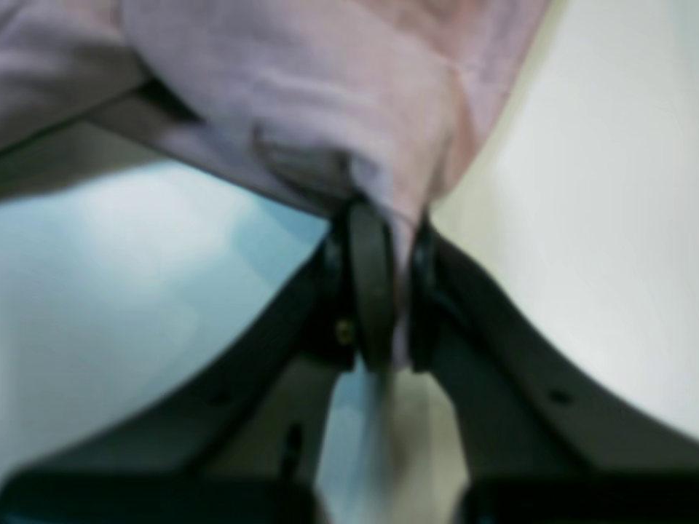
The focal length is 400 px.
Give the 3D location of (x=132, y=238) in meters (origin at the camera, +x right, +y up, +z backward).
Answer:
(-0.060, 0.007, -0.120)

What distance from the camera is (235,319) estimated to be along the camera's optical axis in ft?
0.381

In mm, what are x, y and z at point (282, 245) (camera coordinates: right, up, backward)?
(-19, 5, -119)

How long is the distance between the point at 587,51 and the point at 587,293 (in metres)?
0.079

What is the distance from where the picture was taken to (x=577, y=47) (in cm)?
12.2

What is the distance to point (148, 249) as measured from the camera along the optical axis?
12.0cm

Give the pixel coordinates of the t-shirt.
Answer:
[306,95]

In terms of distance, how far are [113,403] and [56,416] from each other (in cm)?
1.5

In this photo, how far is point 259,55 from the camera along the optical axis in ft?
0.363

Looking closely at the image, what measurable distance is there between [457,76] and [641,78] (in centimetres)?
6.3

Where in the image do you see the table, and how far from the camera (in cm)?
[656,183], 11.7 cm

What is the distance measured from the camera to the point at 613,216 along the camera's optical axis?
117 mm

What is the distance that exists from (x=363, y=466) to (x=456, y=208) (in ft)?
0.258

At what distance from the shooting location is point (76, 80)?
0.376 ft

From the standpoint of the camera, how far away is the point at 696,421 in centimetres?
11.0

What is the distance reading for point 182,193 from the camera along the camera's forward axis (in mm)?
122
